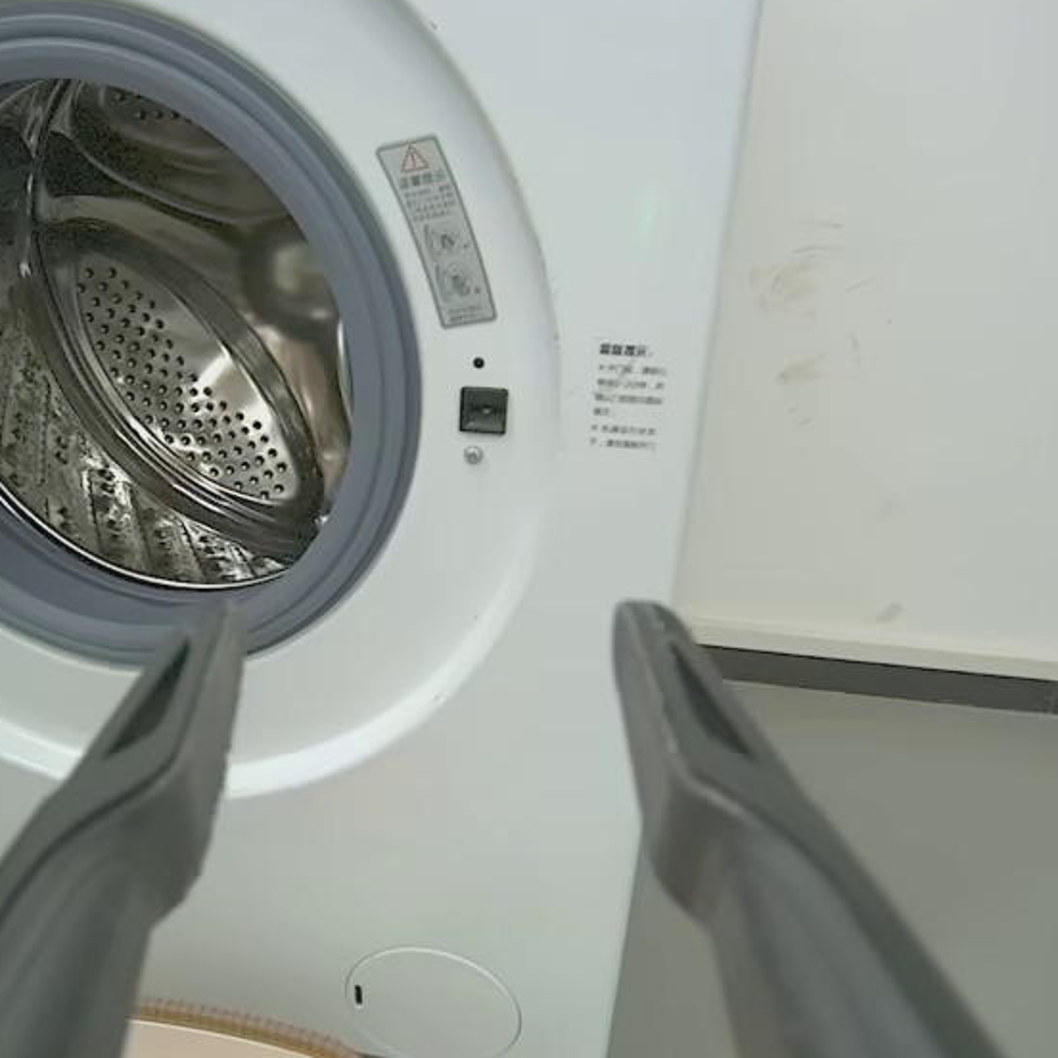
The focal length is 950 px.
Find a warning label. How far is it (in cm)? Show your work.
Position in the image: (411, 160)
Edges: (407, 140), (474, 322)
Apparent size = sqrt((474 - 407)^2 + (322 - 140)^2) = 194 px
True size: about 8.2 cm
Depth = focal length * true size / apparent size = 950 * 8.2 / 194 = 40.2 cm
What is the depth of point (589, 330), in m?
0.404
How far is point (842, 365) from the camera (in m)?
0.948
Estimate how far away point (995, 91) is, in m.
0.825
